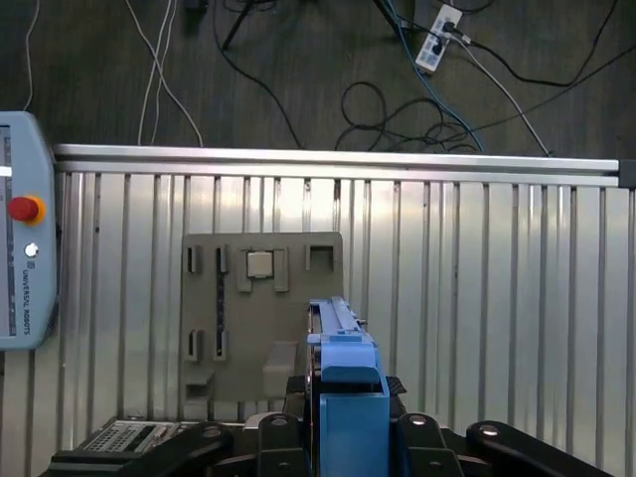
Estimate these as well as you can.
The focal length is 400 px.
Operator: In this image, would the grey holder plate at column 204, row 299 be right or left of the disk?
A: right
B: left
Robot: B
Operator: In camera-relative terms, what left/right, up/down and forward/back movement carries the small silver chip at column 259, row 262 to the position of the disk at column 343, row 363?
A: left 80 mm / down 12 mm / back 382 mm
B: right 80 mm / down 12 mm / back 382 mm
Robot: B
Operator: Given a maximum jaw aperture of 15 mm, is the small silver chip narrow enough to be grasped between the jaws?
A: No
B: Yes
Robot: A
